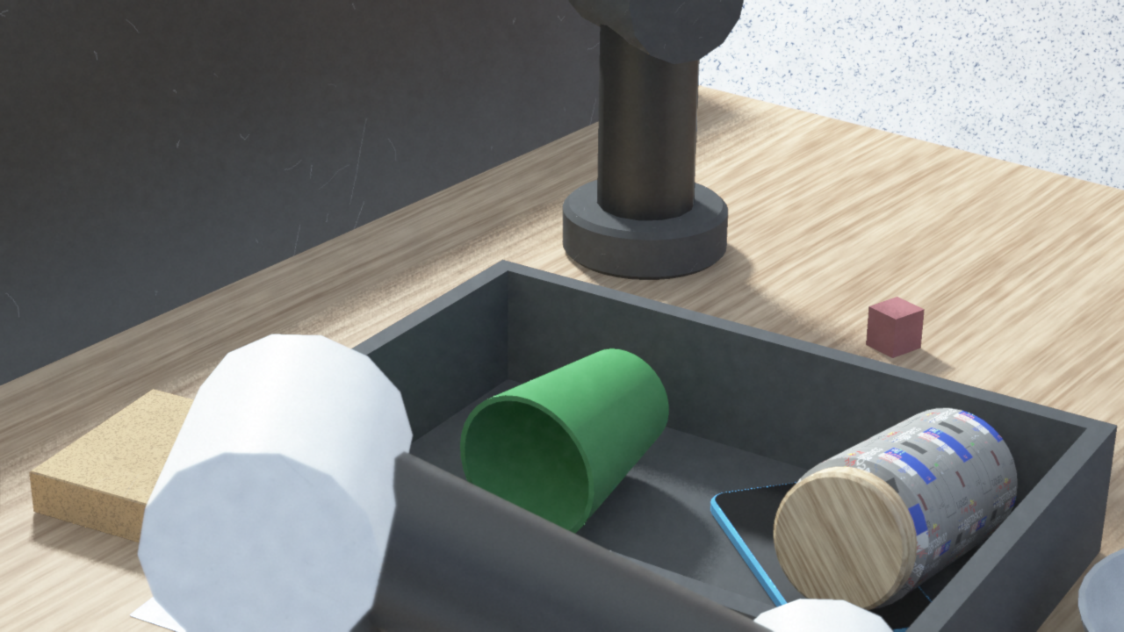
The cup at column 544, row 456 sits 115.5 cm from the camera.
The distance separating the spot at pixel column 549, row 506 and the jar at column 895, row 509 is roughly 23.0 cm.
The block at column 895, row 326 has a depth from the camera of 131.1 cm.
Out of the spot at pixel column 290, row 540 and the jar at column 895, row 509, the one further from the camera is the jar at column 895, row 509.
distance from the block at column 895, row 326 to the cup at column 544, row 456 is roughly 27.6 cm
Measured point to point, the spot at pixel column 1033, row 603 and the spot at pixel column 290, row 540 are 62.6 cm apart.
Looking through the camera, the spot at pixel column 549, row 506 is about 113.0 cm away.
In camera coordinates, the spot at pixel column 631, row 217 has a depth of 143.0 cm.
